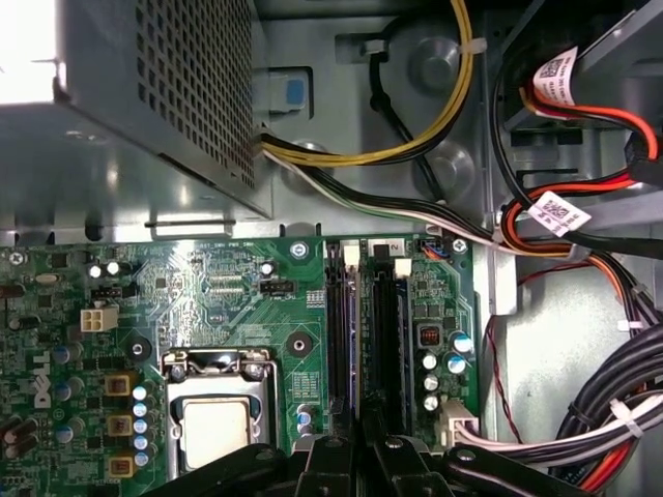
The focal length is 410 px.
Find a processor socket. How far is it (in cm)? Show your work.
Location: (218, 428)
Endpoints: (168, 414), (277, 406)
Apparent span = √((277 - 168)² + (414 - 406)²) = 109 px
Real span ≈ 4.9 cm
Distance = focal length × real span / apparent span = 410 × 4.9 / 109 = 18.4 cm
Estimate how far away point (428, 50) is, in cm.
19.8
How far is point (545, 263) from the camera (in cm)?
19.8
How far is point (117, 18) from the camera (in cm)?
6.1
